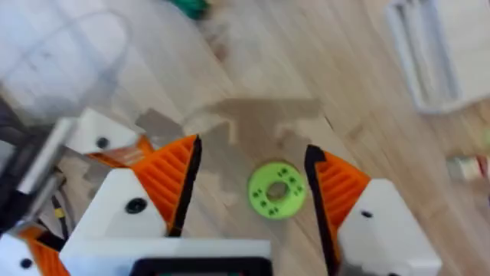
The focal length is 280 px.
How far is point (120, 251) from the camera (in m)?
0.112
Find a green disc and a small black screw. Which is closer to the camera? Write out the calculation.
Green disc: at (276, 183), depth ≈ 44.4 cm
Small black screw: at (136, 204), depth ≈ 14.0 cm
Comparison: 14.0 < 44.4
Answer: small black screw
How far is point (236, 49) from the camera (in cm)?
42.2
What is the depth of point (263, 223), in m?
0.453
